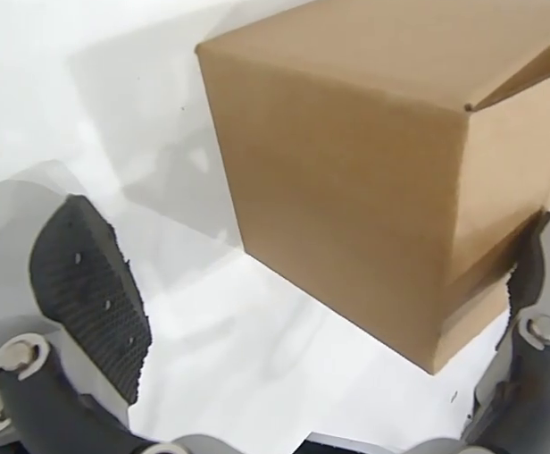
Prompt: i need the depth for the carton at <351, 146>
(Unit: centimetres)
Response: The carton at <351, 146> sits about 9.0 cm away.

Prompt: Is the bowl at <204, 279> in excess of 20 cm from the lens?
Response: I can't spot any bowl.

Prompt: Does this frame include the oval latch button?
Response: No.

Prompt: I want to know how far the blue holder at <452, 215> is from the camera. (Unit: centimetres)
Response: This photo doesn't show any blue holder.

